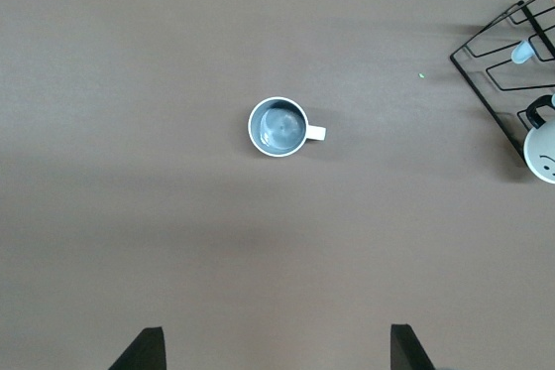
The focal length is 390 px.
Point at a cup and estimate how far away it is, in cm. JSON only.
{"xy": [279, 129], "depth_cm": 62.1}
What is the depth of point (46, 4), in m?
0.599
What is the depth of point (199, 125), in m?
0.625
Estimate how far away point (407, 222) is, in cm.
64.2
